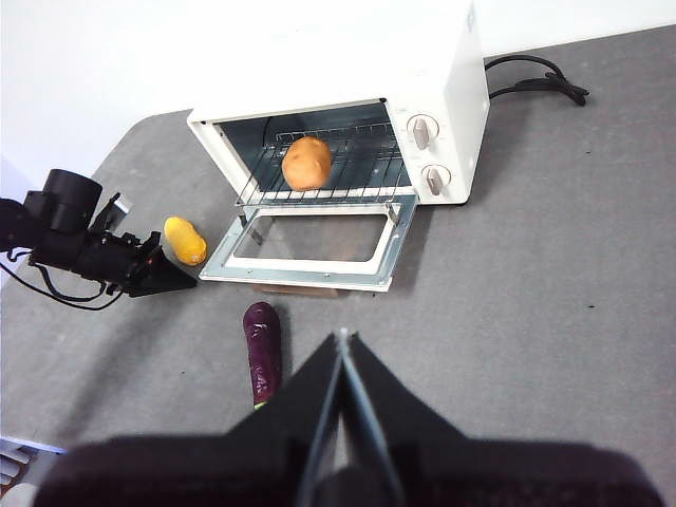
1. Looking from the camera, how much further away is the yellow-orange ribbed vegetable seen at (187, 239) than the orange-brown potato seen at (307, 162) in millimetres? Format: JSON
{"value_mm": 126}
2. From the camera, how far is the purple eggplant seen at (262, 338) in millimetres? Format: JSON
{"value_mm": 587}
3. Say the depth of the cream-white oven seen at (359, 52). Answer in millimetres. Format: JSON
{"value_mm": 599}
